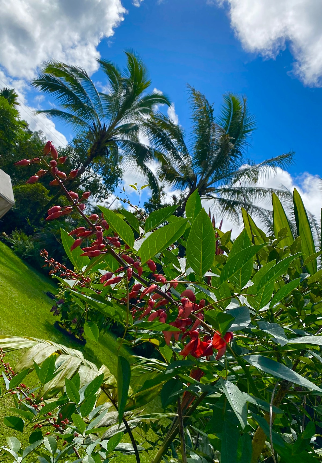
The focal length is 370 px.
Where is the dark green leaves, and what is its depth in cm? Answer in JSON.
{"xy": [201, 244], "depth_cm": 61.8}
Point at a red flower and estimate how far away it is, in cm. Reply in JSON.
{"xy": [221, 343], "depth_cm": 61.1}
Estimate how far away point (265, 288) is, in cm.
64.1
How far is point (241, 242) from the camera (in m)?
0.673
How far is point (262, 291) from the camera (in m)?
0.645
